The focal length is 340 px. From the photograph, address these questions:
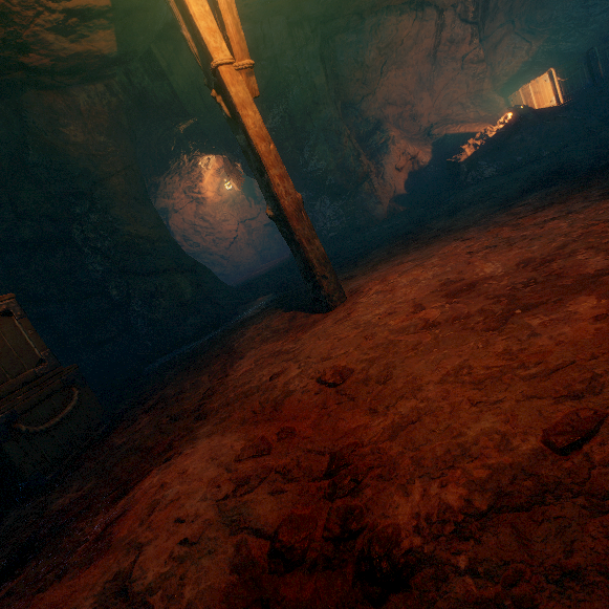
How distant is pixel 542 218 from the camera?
11.8 feet

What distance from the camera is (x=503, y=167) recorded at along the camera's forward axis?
8447 mm

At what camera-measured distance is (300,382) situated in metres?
2.55

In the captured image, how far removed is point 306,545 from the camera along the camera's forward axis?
1.31 m

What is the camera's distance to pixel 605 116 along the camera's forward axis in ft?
28.8

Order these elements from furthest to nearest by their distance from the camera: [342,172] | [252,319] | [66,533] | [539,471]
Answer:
[342,172] > [252,319] > [66,533] > [539,471]

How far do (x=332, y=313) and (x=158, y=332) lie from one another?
15.0ft

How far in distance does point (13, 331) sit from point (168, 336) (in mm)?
3577

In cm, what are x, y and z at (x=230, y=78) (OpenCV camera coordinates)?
(-78, -237, 345)

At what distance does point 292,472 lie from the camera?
168 cm

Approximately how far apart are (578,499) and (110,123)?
26.4 feet

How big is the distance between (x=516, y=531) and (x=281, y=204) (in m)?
3.39

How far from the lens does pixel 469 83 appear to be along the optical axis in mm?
11557

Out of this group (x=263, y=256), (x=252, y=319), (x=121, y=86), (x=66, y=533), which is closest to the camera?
(x=66, y=533)

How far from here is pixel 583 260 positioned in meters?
2.28

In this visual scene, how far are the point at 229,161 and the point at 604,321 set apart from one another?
1257 cm

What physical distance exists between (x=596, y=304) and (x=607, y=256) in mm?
714

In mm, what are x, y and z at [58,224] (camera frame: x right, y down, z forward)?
(-4875, -1583, 6643)

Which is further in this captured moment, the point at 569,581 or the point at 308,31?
the point at 308,31

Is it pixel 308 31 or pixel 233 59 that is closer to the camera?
pixel 233 59

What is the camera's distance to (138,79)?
6.38m

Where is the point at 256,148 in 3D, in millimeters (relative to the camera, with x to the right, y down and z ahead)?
(-522, -1694, 3597)

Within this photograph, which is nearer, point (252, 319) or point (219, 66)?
point (219, 66)
